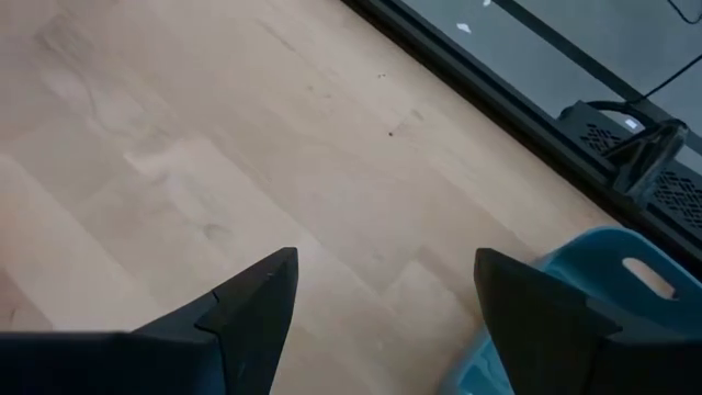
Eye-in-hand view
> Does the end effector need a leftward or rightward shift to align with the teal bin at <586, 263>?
Right.
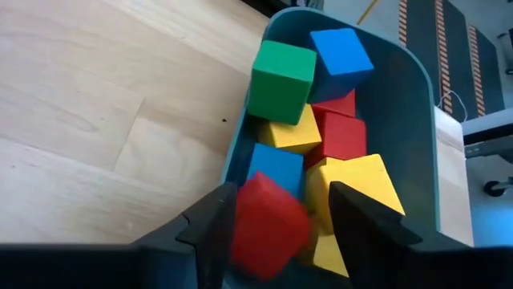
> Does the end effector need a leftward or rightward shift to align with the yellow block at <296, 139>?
Right.
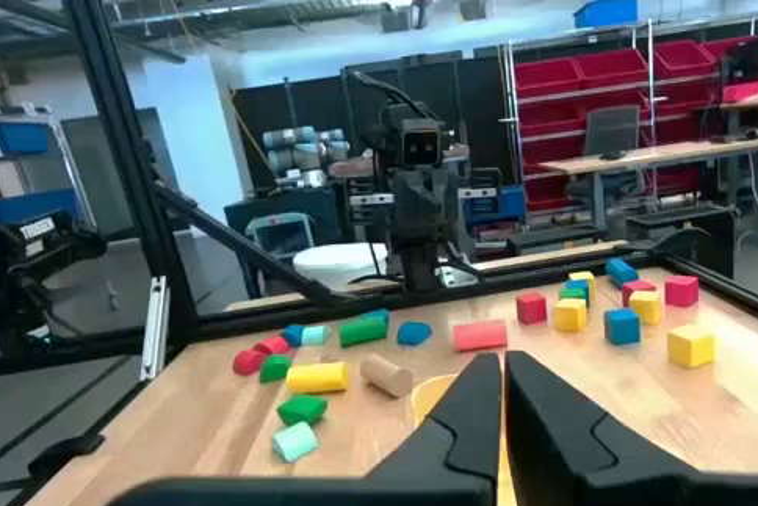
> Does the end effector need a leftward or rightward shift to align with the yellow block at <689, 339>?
Right.
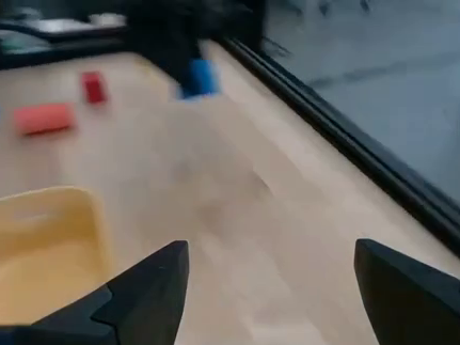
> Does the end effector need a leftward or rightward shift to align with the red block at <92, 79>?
Left.
